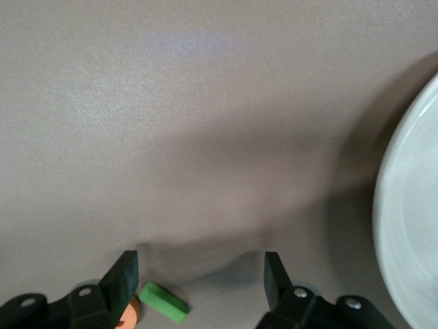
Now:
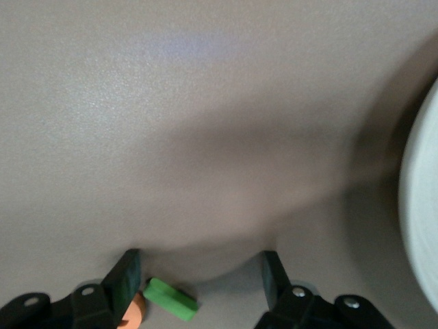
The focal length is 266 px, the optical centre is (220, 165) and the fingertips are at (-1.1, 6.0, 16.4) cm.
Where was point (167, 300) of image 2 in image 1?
[161, 303]
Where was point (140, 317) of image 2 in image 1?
[135, 318]
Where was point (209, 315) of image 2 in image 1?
[199, 317]
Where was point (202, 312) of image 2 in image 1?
[193, 315]
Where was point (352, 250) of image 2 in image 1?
[331, 252]
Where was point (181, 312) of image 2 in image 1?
[174, 314]
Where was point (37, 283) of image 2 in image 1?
[35, 284]
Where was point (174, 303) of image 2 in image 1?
[168, 306]
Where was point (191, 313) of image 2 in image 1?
[183, 315]
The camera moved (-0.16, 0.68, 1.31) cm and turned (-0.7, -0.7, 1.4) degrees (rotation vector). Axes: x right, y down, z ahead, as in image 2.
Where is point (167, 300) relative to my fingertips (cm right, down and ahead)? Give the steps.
Same point in image 1: (161, 303)
Lens distortion: small
Corrected for the turn = (161, 303) rotated by (0.7, 0.7, -1.4) degrees = (168, 300)
Disparity in x = 168 - 167 = 1 px, too small to triangulate
Depth by eye ≈ 14.7 cm
Right of the camera = (x - centre x) · depth / focal length = (167 - 220) · 14.7 / 266 = -2.9 cm
Down from the camera = (y - centre y) · depth / focal length = (300 - 165) · 14.7 / 266 = 7.5 cm
From the fingertips = (right, down, depth) - fingertips = (-2.9, 7.5, 14.7) - (-1.1, 6.0, 16.4) = (-1.8, 1.5, -1.7) cm
Between the fingers? maybe
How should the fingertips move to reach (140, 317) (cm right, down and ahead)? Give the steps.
Same point in image 1: (135, 318)
Lens distortion: small
Corrected for the turn = (135, 318) rotated by (0.7, 0.7, -1.4) degrees = (143, 315)
Disparity in x = 143 - 140 = 3 px, too small to triangulate
Depth by eye ≈ 14.9 cm
Right of the camera = (x - centre x) · depth / focal length = (140 - 220) · 14.9 / 266 = -4.5 cm
Down from the camera = (y - centre y) · depth / focal length = (317 - 165) · 14.9 / 266 = 8.5 cm
From the fingertips = (right, down, depth) - fingertips = (-4.5, 8.5, 14.9) - (-1.1, 6.0, 16.4) = (-3.4, 2.5, -1.5) cm
Between the fingers? no
